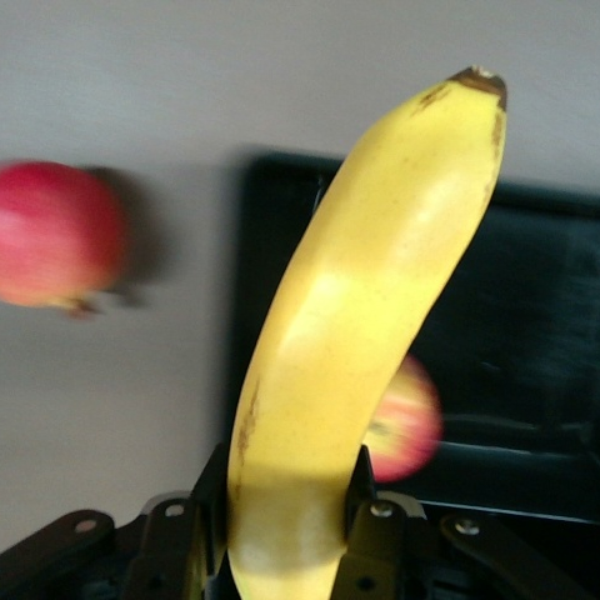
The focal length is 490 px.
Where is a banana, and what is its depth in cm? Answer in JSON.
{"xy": [395, 221], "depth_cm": 11.1}
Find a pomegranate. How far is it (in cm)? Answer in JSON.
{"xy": [36, 225], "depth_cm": 22.9}
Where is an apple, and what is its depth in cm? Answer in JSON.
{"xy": [406, 428], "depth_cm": 25.4}
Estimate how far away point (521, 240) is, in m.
0.291
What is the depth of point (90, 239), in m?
0.242
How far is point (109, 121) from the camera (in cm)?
27.8
